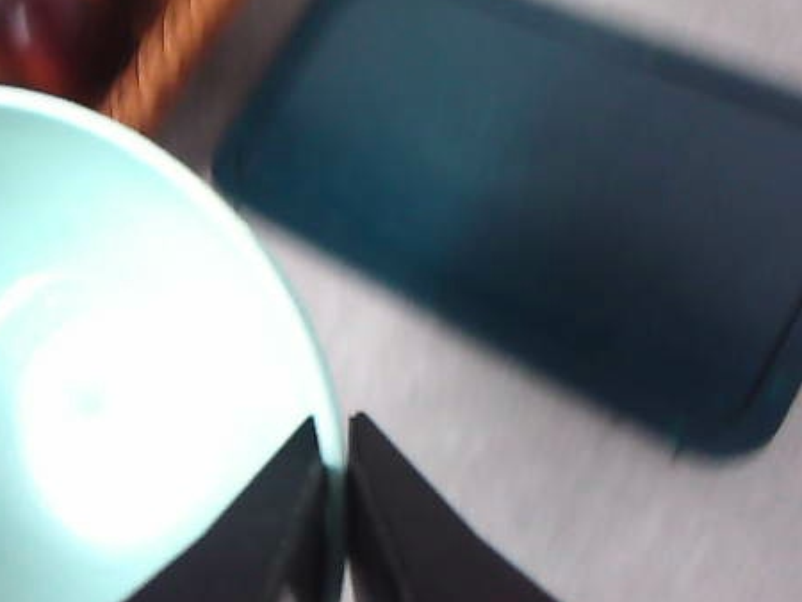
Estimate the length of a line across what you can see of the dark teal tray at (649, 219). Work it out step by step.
Real size ≈ 14.9 cm
Edge pixels: (476, 330), (634, 39)
Size in pixels = √((634 − 476)² + (330 − 39)²) = 331 px
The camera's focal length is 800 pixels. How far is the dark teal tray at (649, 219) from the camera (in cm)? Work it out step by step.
Distance = focal length × real size / size in pixels = 800 × 14.9 / 331 = 36.0 cm
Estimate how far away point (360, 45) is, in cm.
39.1
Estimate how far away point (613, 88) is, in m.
0.36
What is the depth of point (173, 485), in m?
0.16
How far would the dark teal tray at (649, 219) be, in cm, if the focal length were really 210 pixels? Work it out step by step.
Distance = focal length × real size / size in pixels = 210 × 14.9 / 331 = 9.5 cm
